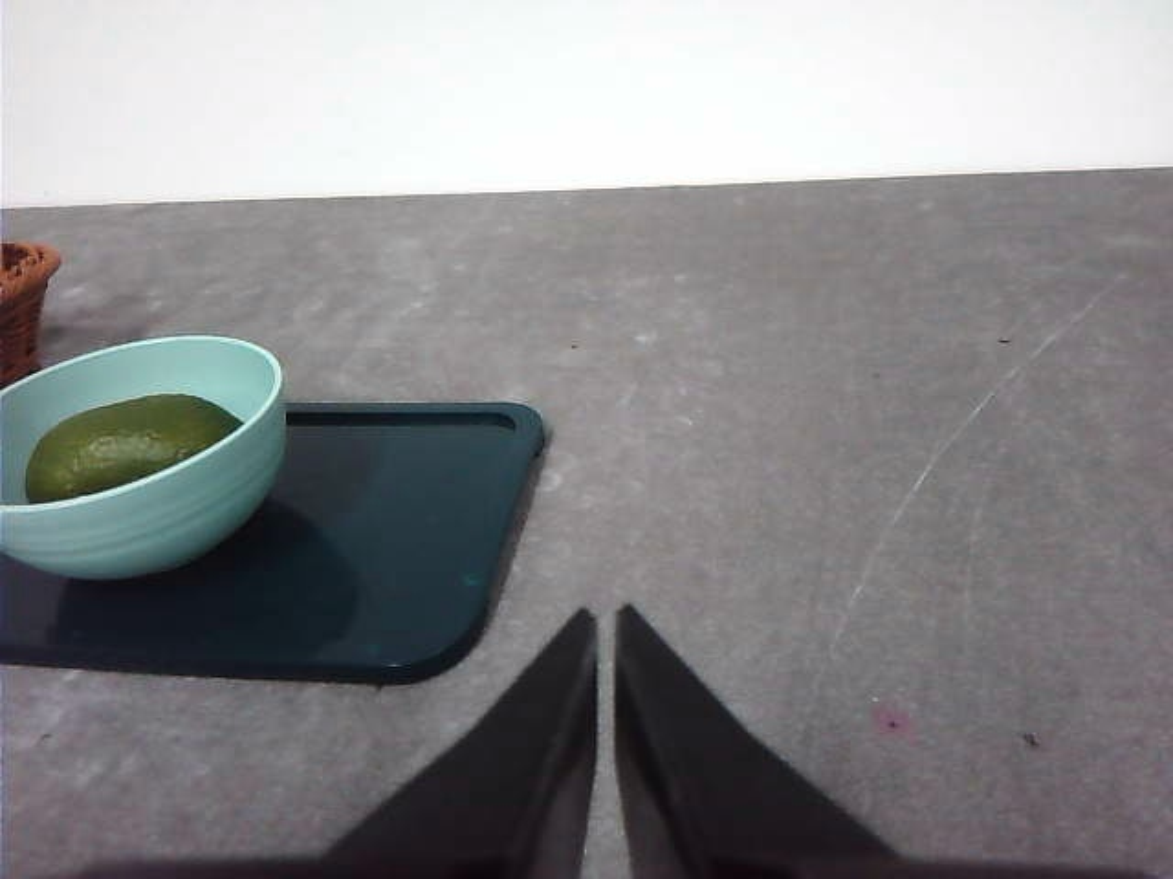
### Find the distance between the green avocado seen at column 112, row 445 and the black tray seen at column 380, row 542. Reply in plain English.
The 3D distance between the green avocado seen at column 112, row 445 and the black tray seen at column 380, row 542 comes to 101 mm.

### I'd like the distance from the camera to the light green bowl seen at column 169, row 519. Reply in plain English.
The light green bowl seen at column 169, row 519 is at a depth of 280 mm.

